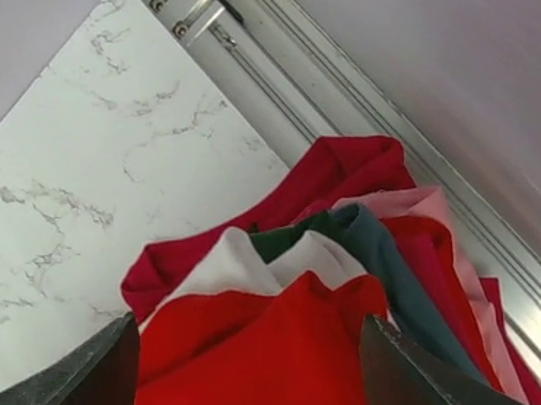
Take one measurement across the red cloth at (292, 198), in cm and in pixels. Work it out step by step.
True size: about 21.3 cm
Endpoints: (122, 284), (399, 145)
Size in the image = sqrt((399 - 122)^2 + (284 - 145)^2) = 310 px
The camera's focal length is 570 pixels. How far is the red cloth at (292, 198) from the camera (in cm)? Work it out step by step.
Depth = focal length * true size / size in the image = 570 * 21.3 / 310 = 39.2 cm
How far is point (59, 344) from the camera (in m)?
0.441
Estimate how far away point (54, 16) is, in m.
0.410
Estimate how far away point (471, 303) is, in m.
0.314
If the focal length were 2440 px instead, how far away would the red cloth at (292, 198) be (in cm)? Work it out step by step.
Depth = focal length * true size / size in the image = 2440 * 21.3 / 310 = 167.7 cm
